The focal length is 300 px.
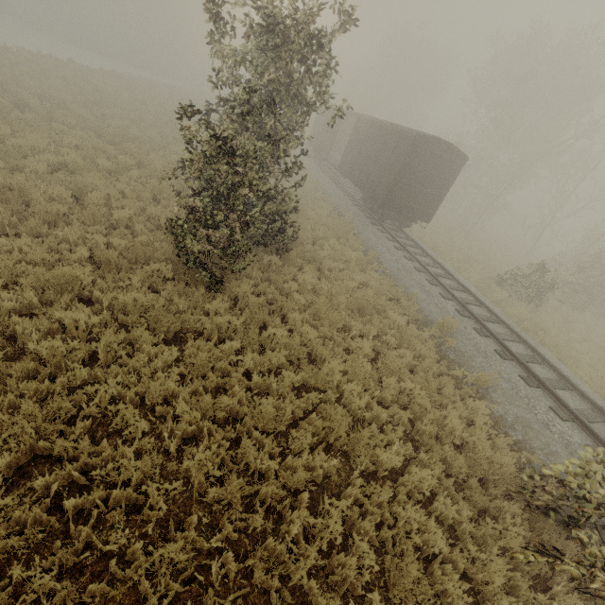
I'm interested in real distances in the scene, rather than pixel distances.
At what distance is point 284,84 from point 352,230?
893cm

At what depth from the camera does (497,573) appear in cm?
418

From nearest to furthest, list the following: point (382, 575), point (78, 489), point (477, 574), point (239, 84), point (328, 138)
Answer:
1. point (78, 489)
2. point (382, 575)
3. point (477, 574)
4. point (239, 84)
5. point (328, 138)

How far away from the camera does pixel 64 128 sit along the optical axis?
13266 millimetres

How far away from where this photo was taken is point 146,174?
1195 centimetres

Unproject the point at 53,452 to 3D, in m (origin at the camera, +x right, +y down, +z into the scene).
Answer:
(-3.29, 1.98, 4.00)

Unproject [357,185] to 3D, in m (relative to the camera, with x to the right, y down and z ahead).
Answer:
(3.42, -7.22, 18.72)

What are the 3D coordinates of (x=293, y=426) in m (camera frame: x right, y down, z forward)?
(-0.17, 2.30, 5.60)

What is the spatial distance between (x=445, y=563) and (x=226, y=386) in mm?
4455

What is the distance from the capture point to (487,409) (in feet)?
24.4

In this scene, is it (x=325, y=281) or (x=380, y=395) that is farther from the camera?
(x=325, y=281)

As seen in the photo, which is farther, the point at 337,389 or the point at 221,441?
the point at 337,389

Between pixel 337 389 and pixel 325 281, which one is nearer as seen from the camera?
pixel 337 389

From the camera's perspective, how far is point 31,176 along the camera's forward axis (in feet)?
29.2

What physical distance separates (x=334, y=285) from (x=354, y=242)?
4.11m

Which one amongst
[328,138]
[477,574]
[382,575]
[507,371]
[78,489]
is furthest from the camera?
[328,138]

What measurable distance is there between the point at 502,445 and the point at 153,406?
701 cm

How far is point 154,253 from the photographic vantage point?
7688 millimetres

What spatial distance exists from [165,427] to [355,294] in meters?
7.11

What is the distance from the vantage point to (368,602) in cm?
380

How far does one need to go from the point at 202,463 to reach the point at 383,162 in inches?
657

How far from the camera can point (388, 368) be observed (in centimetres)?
733
